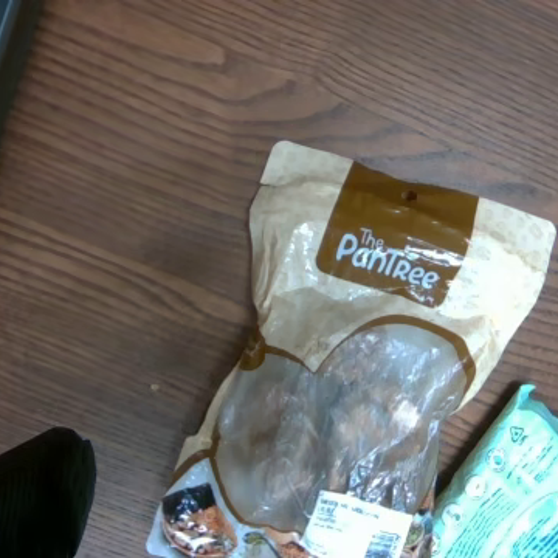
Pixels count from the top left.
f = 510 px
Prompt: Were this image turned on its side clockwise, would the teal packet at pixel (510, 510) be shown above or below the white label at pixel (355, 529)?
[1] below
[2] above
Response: 1

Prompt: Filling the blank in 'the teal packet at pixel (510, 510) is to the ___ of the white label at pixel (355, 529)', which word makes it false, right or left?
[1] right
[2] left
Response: 2

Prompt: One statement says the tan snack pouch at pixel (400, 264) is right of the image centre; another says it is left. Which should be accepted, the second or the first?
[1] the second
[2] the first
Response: 2

